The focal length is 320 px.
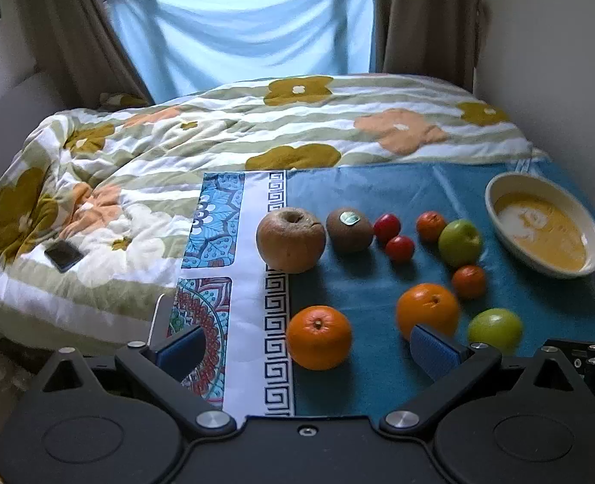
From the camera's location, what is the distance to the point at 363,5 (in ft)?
4.16

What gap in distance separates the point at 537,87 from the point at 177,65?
1663mm

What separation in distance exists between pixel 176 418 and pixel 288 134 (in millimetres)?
954

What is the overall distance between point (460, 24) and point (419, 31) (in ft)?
0.76

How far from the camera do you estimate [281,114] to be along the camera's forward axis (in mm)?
1046

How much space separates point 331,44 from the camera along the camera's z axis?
141.6cm

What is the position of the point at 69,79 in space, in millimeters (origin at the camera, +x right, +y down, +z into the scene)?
(-1193, -857, 1196)

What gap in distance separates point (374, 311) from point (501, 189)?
281 millimetres

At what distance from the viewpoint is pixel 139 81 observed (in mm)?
1387

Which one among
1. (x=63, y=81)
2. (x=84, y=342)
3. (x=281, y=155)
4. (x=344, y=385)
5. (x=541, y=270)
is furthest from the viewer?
(x=63, y=81)

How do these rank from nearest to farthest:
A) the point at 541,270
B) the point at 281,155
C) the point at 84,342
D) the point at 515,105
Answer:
the point at 541,270
the point at 84,342
the point at 281,155
the point at 515,105

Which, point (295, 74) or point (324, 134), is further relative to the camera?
point (295, 74)

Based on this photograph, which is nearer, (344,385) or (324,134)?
(344,385)

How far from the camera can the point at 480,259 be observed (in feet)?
1.10

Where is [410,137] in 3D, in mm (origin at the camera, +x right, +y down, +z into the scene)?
(338, -320, 893)

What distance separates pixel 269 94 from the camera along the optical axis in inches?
46.01

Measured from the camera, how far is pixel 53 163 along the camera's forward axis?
0.77 m

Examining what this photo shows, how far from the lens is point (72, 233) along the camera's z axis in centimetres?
73.8

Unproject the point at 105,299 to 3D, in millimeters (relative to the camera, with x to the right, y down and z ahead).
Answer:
(-400, 115, 576)

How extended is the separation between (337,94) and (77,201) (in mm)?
973

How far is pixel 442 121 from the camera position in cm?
95.9

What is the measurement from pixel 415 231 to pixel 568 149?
0.99m

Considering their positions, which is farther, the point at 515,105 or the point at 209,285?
the point at 515,105
